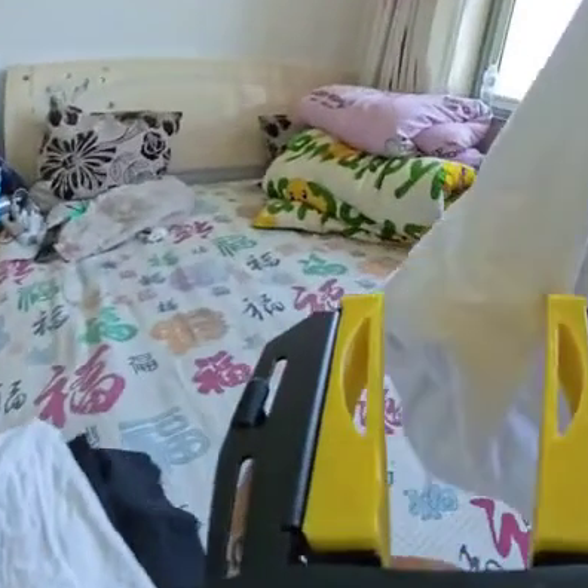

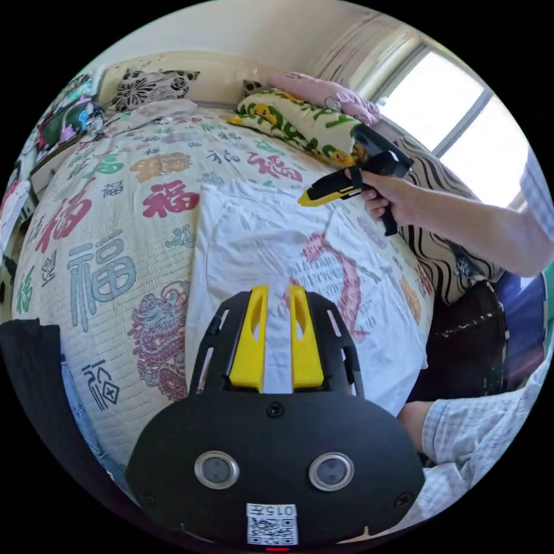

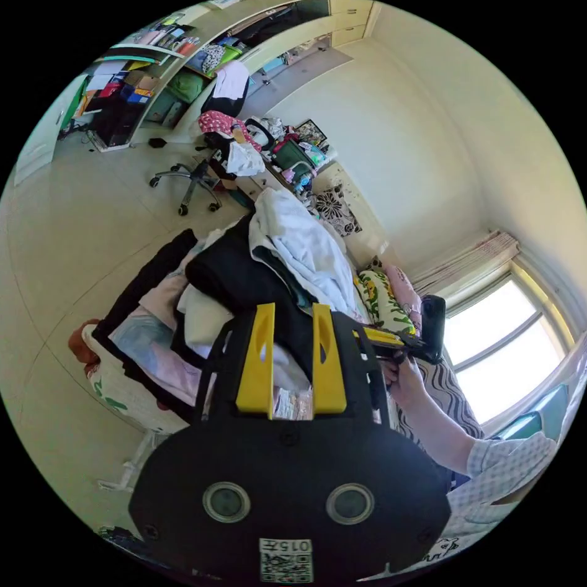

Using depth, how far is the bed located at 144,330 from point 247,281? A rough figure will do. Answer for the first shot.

1 foot

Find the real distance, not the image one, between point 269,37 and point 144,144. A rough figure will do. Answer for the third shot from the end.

3 feet

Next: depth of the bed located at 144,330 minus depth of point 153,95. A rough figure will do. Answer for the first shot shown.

-3 feet

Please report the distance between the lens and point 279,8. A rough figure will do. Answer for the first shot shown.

6 feet

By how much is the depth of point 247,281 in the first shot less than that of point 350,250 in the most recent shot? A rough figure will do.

3 feet

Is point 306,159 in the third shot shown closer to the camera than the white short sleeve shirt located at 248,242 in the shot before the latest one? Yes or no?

no

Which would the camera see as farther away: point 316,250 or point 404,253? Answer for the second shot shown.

point 404,253

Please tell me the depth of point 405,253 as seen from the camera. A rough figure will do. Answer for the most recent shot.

7 feet

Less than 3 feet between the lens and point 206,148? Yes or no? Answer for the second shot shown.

yes

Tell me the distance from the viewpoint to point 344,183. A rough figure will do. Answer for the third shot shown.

6 feet

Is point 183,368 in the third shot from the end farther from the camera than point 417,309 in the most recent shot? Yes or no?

no

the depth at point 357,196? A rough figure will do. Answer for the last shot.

6 feet

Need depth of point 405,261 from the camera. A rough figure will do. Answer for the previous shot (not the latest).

2 feet

